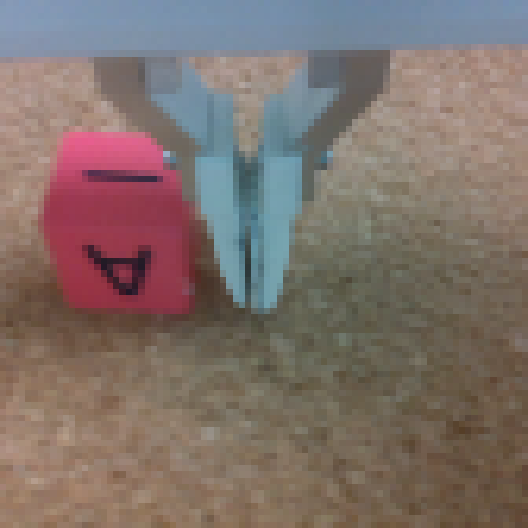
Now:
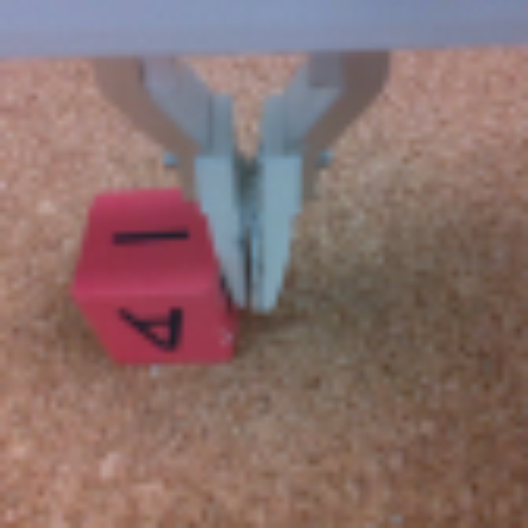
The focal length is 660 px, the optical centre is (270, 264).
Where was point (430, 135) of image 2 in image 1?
[1, 91]
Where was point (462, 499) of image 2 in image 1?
out of view
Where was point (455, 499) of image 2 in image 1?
out of view
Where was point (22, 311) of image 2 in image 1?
out of view
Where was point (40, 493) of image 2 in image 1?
out of view
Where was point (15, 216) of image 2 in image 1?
out of view
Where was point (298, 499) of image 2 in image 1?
out of view
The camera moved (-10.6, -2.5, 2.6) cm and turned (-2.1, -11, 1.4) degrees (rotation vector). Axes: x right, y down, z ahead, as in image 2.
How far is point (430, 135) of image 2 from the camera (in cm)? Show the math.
In image 1: (1, 91)
Lens distortion: small
With the camera's turn undone = (1, 91) rotated by (2.1, 11, -1.4) degrees = (134, 80)
Shift in x = 134 − 430 = -296 px
Pixels from centre = 134 − 270 = -136 px
Depth = (focal length × move right − pixels from centre × move ahead) / shift = (660 × (-10.6) − (-136) × 2.6) / (-296) = (-6996 − (-353.6)) / (-296) = -6642.4 / (-296) = 22.4 cm
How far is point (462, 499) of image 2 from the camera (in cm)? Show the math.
In image 1: out of view, so can't triangulate
Depth by eye ≈ 15.4 cm
